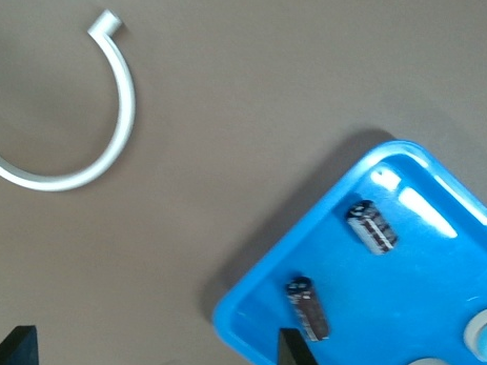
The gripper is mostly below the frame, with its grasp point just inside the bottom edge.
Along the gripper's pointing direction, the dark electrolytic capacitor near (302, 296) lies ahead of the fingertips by 23.2 cm.
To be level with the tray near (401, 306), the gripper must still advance 26.1 cm.
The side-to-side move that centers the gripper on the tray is 24.2 cm to the right.
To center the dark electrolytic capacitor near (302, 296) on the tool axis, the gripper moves 12.7 cm to the right and 5.7 cm down.
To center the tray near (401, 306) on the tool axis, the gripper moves 24.2 cm to the right and 7.9 cm down.
